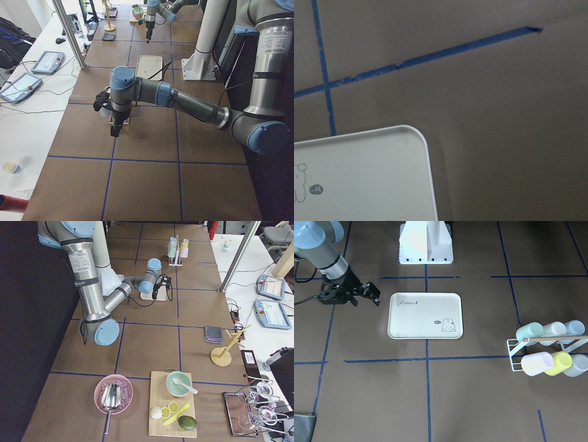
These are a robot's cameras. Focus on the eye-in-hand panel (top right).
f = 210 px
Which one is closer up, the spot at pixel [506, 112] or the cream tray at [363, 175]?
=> The spot at pixel [506, 112] is nearer.
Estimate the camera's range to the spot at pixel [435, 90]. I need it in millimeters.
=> I'd estimate 293 millimeters.
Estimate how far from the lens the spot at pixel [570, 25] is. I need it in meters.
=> It's about 0.248 meters away.
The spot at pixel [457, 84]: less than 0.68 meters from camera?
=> Yep
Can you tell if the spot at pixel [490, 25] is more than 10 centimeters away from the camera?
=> Yep
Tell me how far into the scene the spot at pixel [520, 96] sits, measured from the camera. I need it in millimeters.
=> That's 263 millimeters.
